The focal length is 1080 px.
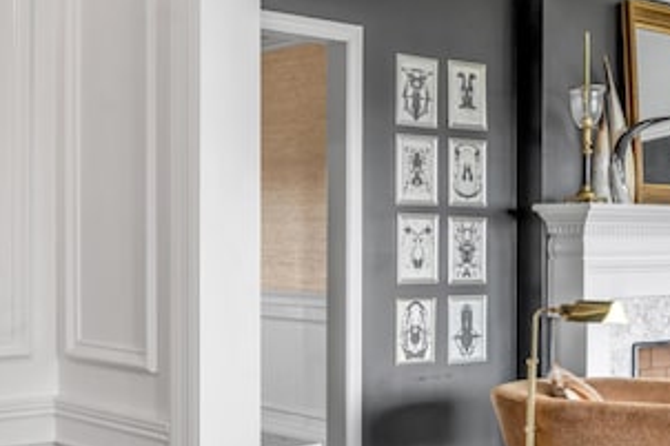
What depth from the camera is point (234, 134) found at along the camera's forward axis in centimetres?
208

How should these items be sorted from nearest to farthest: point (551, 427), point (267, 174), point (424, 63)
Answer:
point (551, 427) → point (424, 63) → point (267, 174)

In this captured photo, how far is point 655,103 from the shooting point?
571cm

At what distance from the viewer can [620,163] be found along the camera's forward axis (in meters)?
5.37

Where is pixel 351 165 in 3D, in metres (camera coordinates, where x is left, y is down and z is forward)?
(-0.07, -0.24, 4.64)

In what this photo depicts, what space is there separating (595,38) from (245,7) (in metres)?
3.69

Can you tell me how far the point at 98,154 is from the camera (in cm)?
234

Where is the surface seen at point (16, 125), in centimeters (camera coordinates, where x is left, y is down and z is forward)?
(72, -22, 243)

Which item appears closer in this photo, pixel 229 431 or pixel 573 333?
pixel 229 431

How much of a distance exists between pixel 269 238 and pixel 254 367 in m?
5.10

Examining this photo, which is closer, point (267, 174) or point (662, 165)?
point (662, 165)

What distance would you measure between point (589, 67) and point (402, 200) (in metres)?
1.23

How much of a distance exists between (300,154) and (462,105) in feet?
6.88

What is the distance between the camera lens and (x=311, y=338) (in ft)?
22.5

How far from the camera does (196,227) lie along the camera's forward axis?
202cm

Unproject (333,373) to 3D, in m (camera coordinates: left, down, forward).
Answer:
(0.01, 0.66, 4.66)

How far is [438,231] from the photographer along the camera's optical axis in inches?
196

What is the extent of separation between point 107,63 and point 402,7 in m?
2.73

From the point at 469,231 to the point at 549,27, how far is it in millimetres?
1052

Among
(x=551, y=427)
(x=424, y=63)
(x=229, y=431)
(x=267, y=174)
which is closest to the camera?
(x=229, y=431)

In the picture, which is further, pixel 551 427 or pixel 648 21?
pixel 648 21

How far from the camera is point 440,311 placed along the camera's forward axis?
4.96 meters

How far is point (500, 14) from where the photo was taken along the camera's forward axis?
5.26 m
